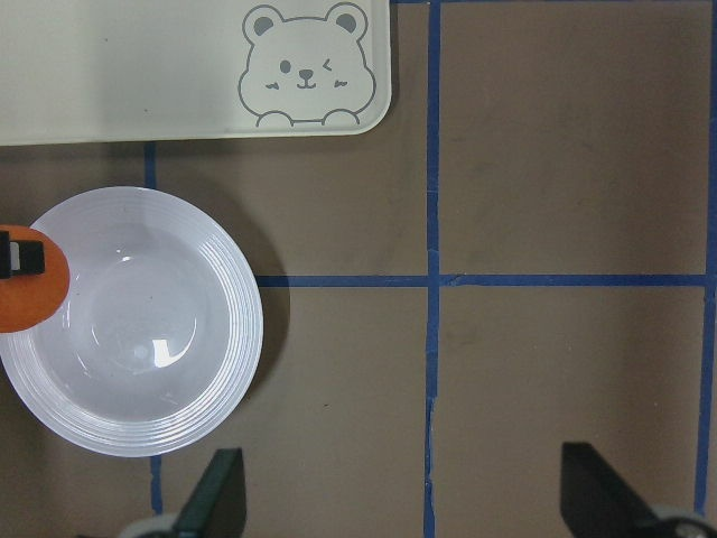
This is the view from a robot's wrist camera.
Q1. My fingers vs the tray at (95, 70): how far apart, left to right?
A1. Left by 23.8 centimeters.

Q2. How far does the round plate at (146, 358) sit to either side of the jaws?
A2. Left by 20.0 centimeters.

Q3. How far does the hand need to go straight ahead to be even with the tray?
A3. 29.7 centimeters.

